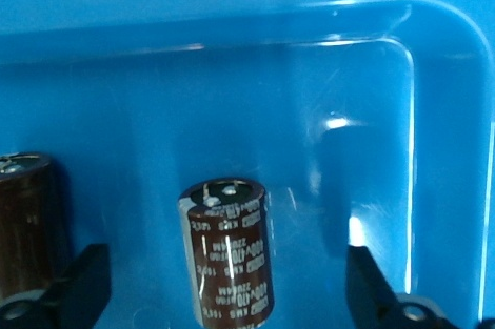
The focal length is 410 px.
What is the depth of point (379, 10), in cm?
11.4
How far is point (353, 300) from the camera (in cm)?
14.0
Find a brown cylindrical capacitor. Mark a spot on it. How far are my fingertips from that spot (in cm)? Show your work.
Where the fingertips would meet: at (228, 267), depth ≈ 16.4 cm
Brown cylindrical capacitor: at (227, 258), depth ≈ 13.1 cm
Forward = object depth - fingertip depth = 13.1 - 16.4 = -3.3 cm
Right of the fingertips ≈ 0.2 cm
Down from the fingertips ≈ -1.6 cm
Total distance = sqrt(forward^2 + right^2 + down^2) = sqrt((-3.3)^2 + 0.2^2 + (-1.6)^2) = 3.7 cm
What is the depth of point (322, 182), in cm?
15.5
